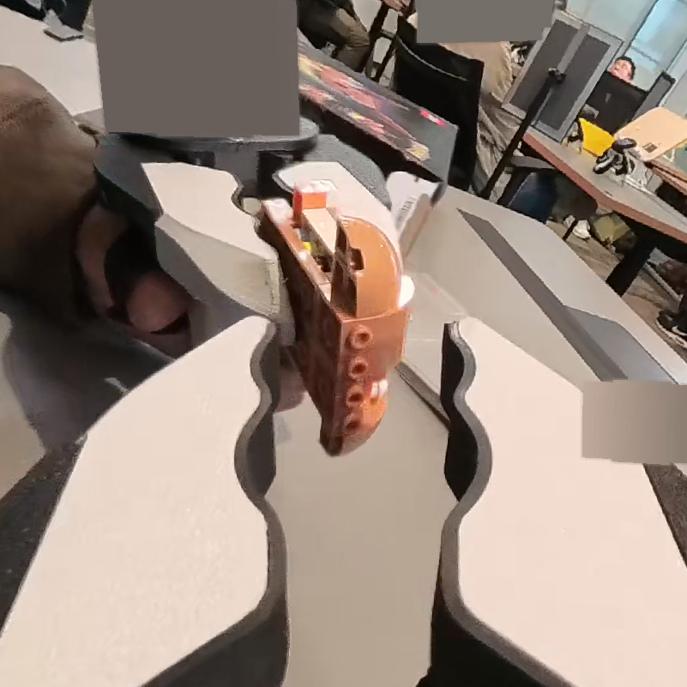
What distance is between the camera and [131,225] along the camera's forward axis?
0.787ft

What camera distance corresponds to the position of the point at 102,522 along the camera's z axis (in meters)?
0.081

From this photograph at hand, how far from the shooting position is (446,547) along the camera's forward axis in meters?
0.079

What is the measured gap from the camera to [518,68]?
221.3 cm
